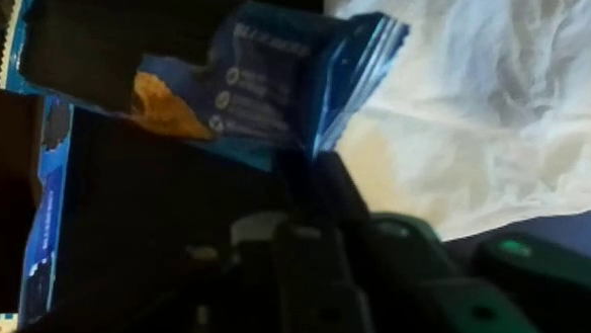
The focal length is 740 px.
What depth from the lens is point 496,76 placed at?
0.54 meters

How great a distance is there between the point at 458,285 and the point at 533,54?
1.543 ft

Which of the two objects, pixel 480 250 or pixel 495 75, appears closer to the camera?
pixel 480 250

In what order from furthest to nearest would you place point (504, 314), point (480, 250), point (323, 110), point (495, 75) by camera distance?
point (495, 75) > point (323, 110) > point (480, 250) > point (504, 314)

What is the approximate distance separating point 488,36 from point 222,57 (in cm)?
39.7

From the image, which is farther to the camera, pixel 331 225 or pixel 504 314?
pixel 331 225

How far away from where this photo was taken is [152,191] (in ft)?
1.50

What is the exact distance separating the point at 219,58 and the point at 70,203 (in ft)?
0.98

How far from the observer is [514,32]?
1.758 feet

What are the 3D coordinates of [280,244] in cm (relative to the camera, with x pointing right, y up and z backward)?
(-0.3, -1.3, -12.7)

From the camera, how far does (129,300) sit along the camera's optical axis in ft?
0.35

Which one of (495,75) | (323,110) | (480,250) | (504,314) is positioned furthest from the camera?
(495,75)

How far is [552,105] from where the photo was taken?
0.57 m

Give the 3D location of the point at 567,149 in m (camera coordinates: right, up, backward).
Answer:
(0.194, 0.014, -0.580)

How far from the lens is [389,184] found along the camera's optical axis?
1.636 ft

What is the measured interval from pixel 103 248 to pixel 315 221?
0.34 meters

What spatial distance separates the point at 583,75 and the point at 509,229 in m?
0.13

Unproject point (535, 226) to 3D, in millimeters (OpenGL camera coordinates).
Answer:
(185, -45, -626)

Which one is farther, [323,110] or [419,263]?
[323,110]

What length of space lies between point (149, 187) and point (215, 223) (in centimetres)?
5.3

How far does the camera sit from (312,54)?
157 millimetres

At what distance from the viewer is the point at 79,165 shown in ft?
1.41

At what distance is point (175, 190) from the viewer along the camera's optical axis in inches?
18.24
